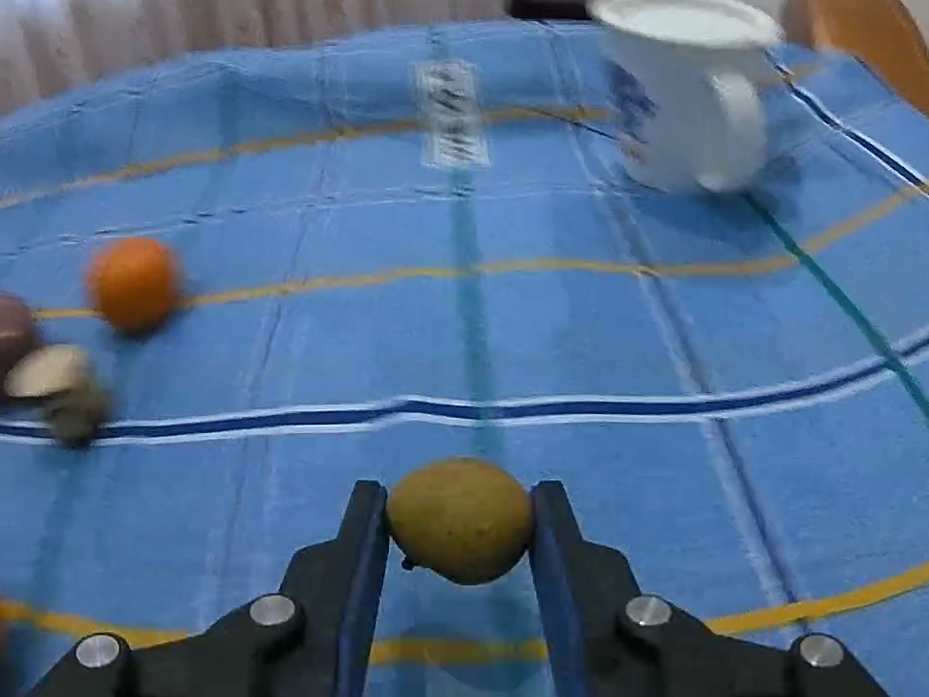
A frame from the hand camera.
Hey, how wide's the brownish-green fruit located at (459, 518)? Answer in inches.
It measures about 1.1 in.
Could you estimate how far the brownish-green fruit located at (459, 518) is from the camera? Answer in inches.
It's 4.1 in away.
